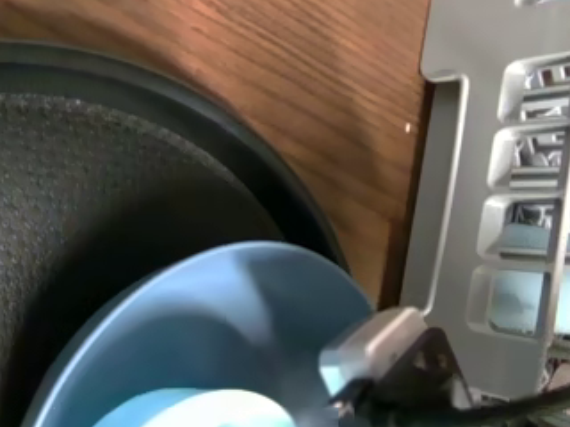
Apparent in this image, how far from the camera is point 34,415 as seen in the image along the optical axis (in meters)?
0.183

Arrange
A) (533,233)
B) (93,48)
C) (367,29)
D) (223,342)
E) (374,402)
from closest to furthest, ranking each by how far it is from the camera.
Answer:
(374,402)
(93,48)
(223,342)
(533,233)
(367,29)

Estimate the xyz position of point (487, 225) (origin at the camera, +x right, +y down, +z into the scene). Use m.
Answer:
(0.113, 0.007, 0.338)

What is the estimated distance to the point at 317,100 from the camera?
1.085 ft

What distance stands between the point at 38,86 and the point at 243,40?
0.368 ft

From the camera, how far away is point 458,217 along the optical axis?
0.347 metres

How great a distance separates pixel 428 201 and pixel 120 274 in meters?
0.206

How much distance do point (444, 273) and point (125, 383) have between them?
197 millimetres

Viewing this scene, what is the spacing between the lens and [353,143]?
1.152ft

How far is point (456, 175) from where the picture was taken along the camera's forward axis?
13.96 inches

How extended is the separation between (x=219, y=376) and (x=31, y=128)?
14.0cm

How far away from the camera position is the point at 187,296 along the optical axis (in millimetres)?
249

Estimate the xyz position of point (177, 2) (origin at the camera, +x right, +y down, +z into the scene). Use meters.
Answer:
(-0.050, -0.097, 0.267)

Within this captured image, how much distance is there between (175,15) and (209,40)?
0.021 meters

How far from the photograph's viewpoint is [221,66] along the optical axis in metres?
0.285

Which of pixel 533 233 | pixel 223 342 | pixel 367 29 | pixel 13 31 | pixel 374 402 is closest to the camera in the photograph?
pixel 374 402

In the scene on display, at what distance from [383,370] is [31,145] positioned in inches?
6.09

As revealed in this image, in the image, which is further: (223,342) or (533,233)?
(533,233)

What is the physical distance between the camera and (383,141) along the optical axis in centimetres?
37.0

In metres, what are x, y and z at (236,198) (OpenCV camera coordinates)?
(-0.025, -0.007, 0.287)

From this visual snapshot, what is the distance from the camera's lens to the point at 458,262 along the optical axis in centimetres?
34.0

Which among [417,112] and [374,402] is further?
[417,112]

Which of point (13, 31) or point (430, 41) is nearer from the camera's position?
point (13, 31)
